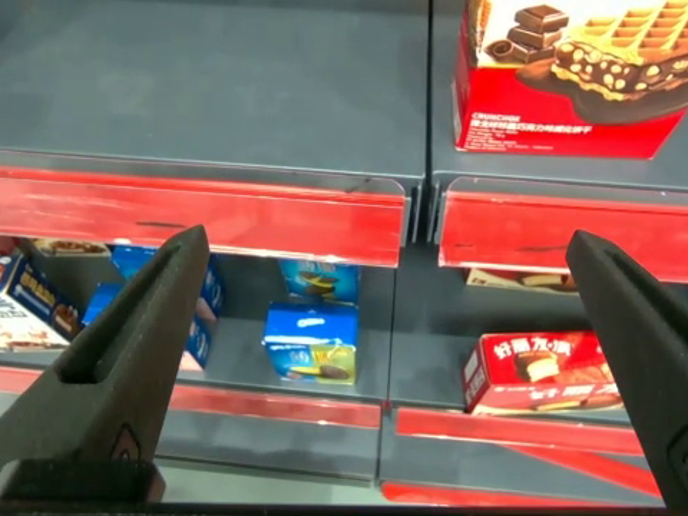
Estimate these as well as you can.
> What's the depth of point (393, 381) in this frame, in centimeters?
56.8 centimeters
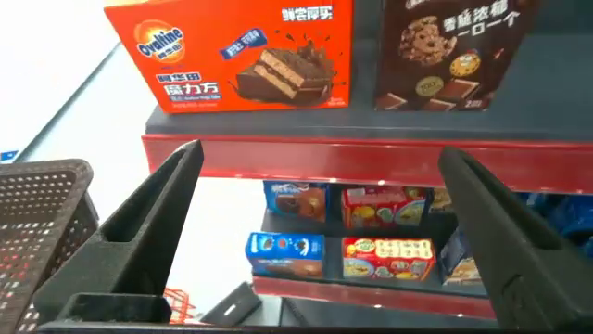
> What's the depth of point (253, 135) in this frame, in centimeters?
25.5 centimeters
